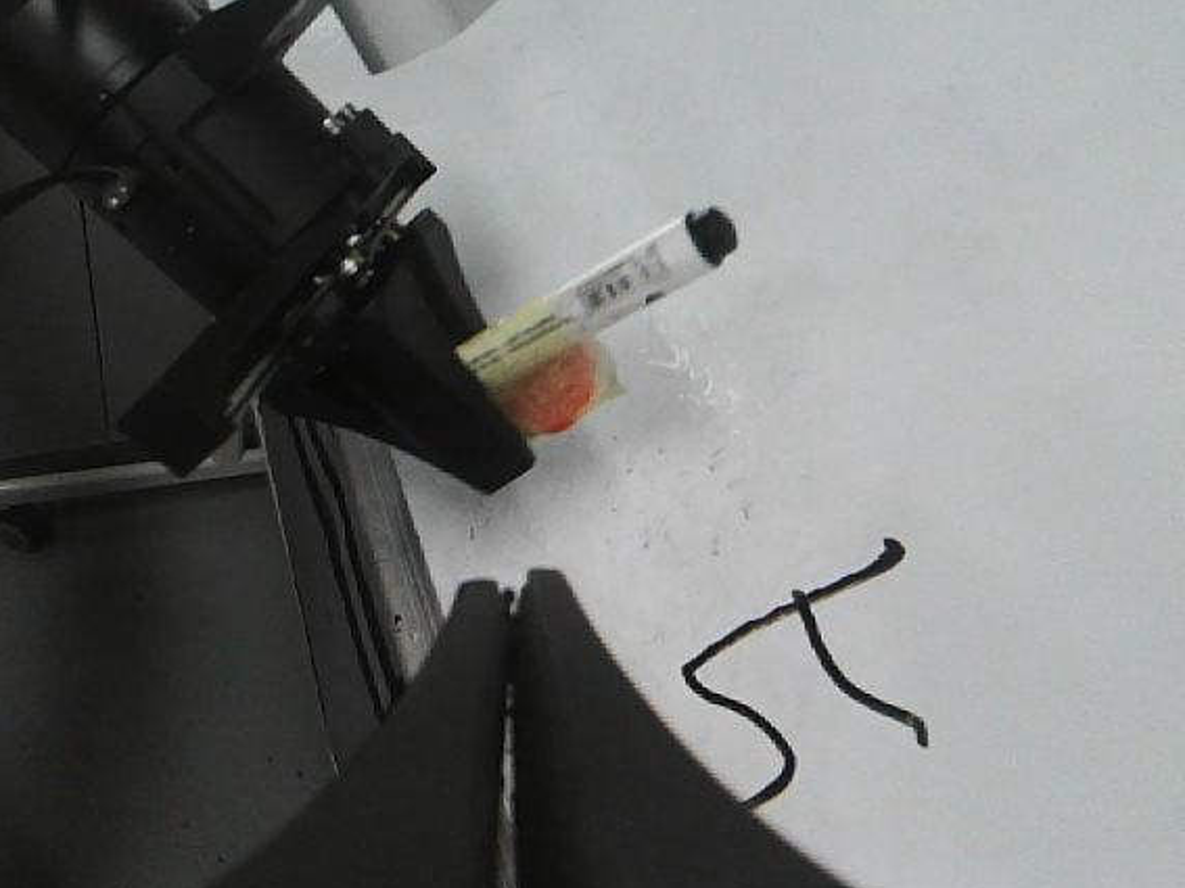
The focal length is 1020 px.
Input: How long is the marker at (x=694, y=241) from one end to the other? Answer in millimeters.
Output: 80
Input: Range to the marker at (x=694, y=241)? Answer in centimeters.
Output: 25.7
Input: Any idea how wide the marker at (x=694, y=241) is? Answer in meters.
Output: 0.016
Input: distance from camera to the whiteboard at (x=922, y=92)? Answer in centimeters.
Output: 33.1
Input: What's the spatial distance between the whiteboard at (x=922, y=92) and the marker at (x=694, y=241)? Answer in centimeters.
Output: 12.7
